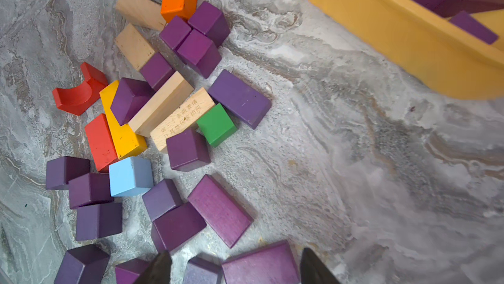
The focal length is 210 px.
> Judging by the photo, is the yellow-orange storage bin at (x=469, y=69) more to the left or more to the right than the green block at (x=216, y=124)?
right
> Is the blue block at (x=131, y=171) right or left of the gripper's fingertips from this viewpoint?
left
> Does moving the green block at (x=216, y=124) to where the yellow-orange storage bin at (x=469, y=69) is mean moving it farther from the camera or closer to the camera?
closer
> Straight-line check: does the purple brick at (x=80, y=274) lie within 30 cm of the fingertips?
yes
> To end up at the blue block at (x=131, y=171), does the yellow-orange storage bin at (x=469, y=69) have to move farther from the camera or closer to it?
farther
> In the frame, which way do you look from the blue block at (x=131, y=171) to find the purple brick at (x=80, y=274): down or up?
down
